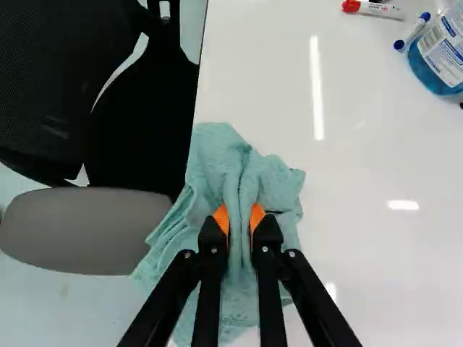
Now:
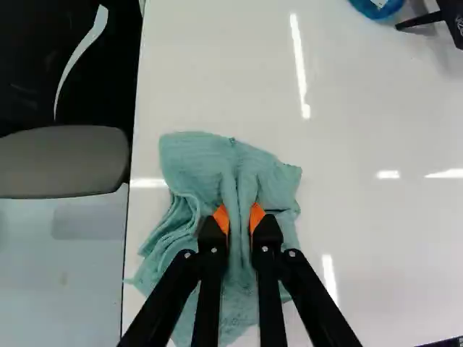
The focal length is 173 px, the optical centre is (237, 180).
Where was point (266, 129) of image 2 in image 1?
[325, 214]
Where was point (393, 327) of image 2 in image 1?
out of view
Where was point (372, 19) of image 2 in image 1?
[435, 93]
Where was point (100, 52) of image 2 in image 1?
[136, 78]
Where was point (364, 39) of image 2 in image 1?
[428, 116]
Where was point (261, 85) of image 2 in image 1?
[320, 162]
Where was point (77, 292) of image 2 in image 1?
[77, 305]
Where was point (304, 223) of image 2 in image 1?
[364, 331]
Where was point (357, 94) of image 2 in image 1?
[421, 180]
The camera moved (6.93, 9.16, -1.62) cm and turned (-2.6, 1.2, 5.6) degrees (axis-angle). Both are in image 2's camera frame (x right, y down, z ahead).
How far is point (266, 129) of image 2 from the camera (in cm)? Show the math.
Same point in image 1: (325, 214)
Lens distortion: small
With the camera's turn undone = (325, 214) rotated by (2.6, -1.2, -5.6) degrees = (322, 197)
Shift in y = 197 - 129 = 68 px
Pixels from centre = 197 - 180 = 17 px
Depth = (focal length × move down - pixels from centre × move ahead) / shift = (173 × 9.16 - 17 × (-1.62)) / 68 = (1584.68 - (-27.54)) / 68 = 1612.22 / 68 = 23.7 cm
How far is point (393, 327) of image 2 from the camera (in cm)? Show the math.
Same point in image 1: out of view, so can't triangulate
Estimated depth ≈ 18.8 cm
